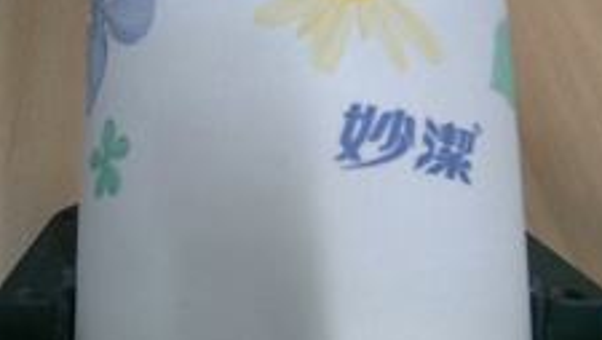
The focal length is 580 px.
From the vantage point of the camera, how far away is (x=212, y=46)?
6.1 cm

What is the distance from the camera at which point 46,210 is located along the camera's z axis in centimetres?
19.0

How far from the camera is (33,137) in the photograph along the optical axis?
205mm

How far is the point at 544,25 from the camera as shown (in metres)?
0.28

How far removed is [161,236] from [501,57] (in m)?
0.04

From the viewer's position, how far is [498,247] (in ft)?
0.22

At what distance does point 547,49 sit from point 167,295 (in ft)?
0.82

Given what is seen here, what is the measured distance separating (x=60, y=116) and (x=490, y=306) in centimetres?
18.7

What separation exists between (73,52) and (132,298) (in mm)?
195

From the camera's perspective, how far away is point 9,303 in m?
0.07

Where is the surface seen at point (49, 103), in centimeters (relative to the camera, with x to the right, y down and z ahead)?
(-9.7, -2.6, 21.5)

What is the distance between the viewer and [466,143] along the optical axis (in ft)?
0.22

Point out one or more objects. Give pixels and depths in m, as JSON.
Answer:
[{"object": "paper cup", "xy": [298, 137], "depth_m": 0.059}]

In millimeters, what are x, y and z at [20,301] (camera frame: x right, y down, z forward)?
(-33, 16, 65)

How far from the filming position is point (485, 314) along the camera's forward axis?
0.07 m

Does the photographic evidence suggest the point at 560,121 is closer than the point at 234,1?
No

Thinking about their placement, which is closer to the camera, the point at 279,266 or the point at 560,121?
the point at 279,266
